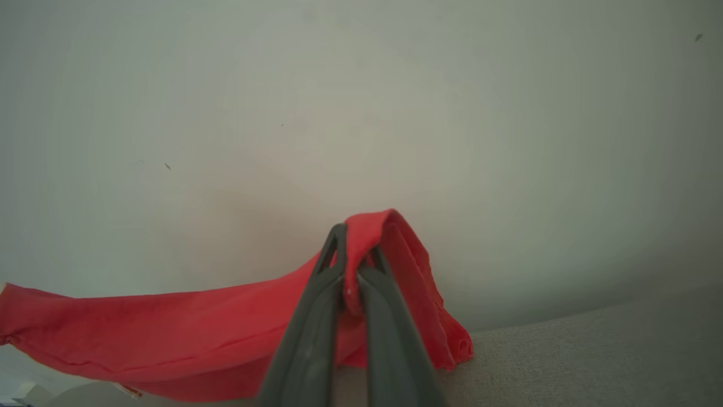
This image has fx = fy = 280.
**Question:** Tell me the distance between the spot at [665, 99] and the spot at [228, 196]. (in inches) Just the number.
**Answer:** 17.5

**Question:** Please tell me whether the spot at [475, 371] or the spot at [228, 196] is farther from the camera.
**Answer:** spot at [228, 196]

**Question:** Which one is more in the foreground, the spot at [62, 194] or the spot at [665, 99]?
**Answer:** spot at [665, 99]

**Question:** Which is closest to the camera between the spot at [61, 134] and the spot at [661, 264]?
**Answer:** spot at [61, 134]

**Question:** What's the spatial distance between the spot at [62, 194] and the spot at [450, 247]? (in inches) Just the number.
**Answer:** 18.4

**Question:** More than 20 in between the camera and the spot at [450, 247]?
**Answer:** no

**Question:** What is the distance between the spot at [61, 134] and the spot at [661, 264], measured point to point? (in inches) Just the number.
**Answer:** 28.4

